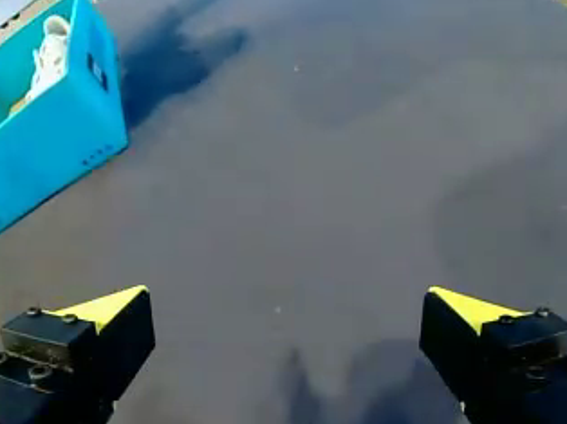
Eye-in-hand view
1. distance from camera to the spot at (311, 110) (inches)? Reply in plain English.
From the lens, the spot at (311, 110) is about 16.5 inches away.
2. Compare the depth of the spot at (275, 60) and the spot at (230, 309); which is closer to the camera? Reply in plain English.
Between the spot at (275, 60) and the spot at (230, 309), the one more in the foreground is the spot at (230, 309).
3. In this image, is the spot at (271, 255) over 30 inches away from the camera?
no
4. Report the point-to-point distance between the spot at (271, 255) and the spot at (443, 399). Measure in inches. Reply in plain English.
The distance of the spot at (271, 255) from the spot at (443, 399) is about 7.7 inches.
